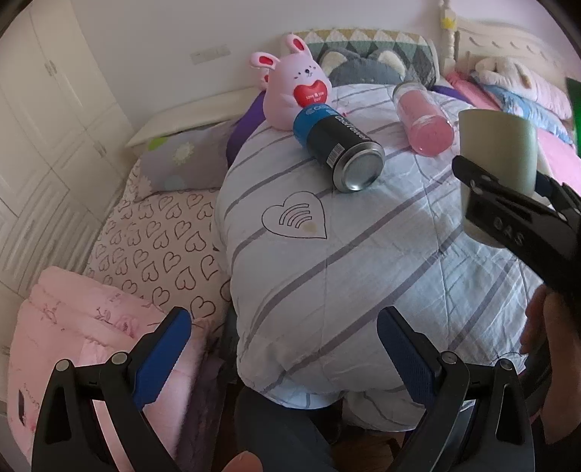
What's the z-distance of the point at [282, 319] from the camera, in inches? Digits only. 7.4
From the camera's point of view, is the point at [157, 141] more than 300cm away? No.
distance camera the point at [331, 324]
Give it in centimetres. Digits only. 17.1
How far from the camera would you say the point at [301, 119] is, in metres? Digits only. 0.256
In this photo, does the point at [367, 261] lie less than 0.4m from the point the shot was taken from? Yes.
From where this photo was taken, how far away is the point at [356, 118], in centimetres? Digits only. 33.2
